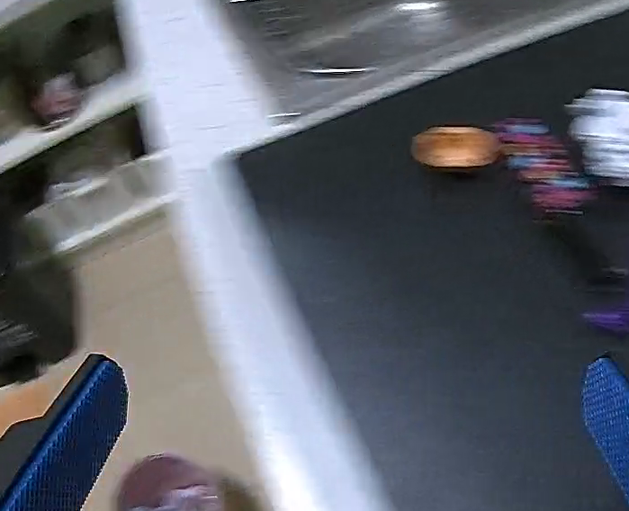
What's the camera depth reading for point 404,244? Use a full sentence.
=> Point 404,244 has a depth from the camera of 32.0 centimeters.
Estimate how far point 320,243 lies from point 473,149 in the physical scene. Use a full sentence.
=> The 3D distance between point 473,149 and point 320,243 comes to 11.2 centimeters.
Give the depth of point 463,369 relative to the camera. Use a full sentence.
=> As far as I can tell, point 463,369 is 27.0 centimeters from the camera.
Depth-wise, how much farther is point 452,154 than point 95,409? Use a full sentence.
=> The depth gap between point 95,409 and the farther point 452,154 is 23.3 centimeters.
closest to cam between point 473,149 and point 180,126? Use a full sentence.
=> In the depth comparison of point 473,149 and point 180,126, the closer one is point 473,149.
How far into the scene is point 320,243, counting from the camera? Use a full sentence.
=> The z-distance from the camera to point 320,243 is 33.3 centimeters.
